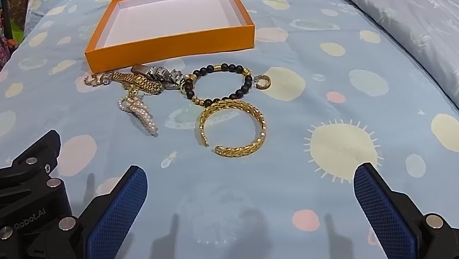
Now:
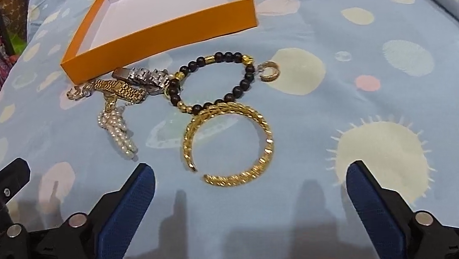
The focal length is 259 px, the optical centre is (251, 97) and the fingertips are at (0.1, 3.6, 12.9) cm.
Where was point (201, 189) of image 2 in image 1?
[212, 159]
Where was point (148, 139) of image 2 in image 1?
[167, 121]
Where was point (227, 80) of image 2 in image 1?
[230, 84]
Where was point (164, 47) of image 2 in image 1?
[178, 53]
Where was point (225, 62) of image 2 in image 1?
[229, 71]
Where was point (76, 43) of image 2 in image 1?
[95, 38]
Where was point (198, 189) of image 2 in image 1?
[210, 158]
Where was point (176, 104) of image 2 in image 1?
[191, 98]
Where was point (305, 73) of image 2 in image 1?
[290, 86]
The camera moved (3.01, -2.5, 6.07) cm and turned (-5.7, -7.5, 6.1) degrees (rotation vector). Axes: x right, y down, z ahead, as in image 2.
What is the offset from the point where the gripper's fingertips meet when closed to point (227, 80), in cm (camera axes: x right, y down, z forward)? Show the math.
Same point in image 1: (230, 84)
Lens distortion: small
Corrected for the turn = (230, 84) rotated by (5.7, 7.5, -6.1) degrees = (261, 59)
Shift in x = 261 - 227 = 34 px
Pixels from centre = 261 - 251 = 10 px
Depth = (focal length * move right - pixels from centre * move ahead) / shift = (259 * 3.01 - 10 * 6.07) / 34 = (779.59 - 60.7) / 34 = 718.89 / 34 = 21.1 cm
Right of the camera = (x - centre x) * depth / focal length = (227 - 251) * 21.1 / 259 = -2.0 cm
Down from the camera = (y - centre y) * depth / focal length = (80 - 97) * 21.1 / 259 = -1.4 cm
From the fingertips = (right, down, depth) - fingertips = (-2.0, -1.4, 21.1) - (0.1, 3.6, 12.9) = (-2.1, -5.0, 8.2) cm
Between the fingers? no
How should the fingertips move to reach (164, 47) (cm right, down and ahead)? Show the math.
Same point in image 1: (178, 53)
Lens distortion: small
Corrected for the turn = (178, 53) rotated by (5.7, 7.5, -6.1) degrees = (207, 34)
Shift in x = 207 - 164 = 43 px
Pixels from centre = 207 - 251 = -44 px
Depth = (focal length * move right - pixels from centre * move ahead) / shift = (259 * 3.01 - (-44) * 6.07) / 43 = (779.59 - (-267.08)) / 43 = 1046.67 / 43 = 24.3 cm
Right of the camera ~ -8.7 cm
Down from the camera ~ -5.0 cm
From the fingertips = (right, down, depth) - fingertips = (-8.7, -5.0, 24.3) - (0.1, 3.6, 12.9) = (-8.8, -8.6, 11.4) cm
Between the fingers? no
